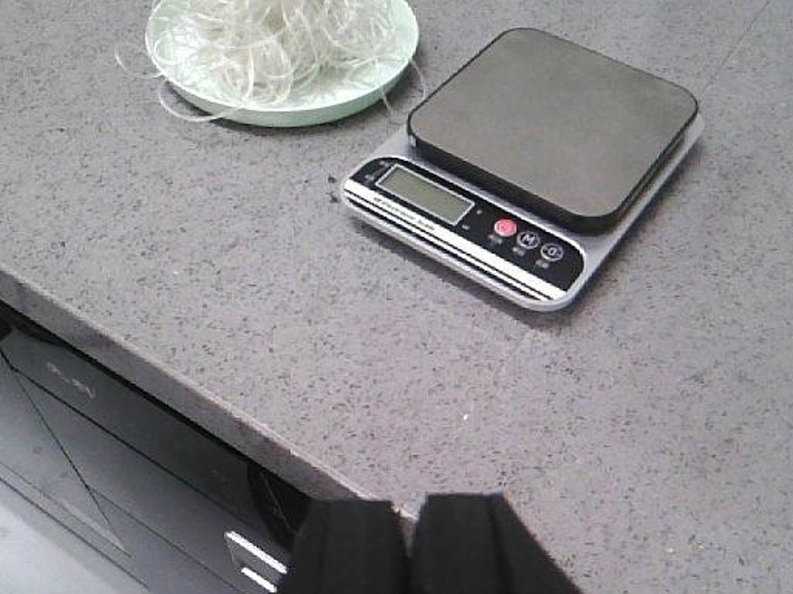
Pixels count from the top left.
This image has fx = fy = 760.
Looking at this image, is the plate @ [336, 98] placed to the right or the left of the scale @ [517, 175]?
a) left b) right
a
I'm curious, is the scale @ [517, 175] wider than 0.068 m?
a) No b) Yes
b
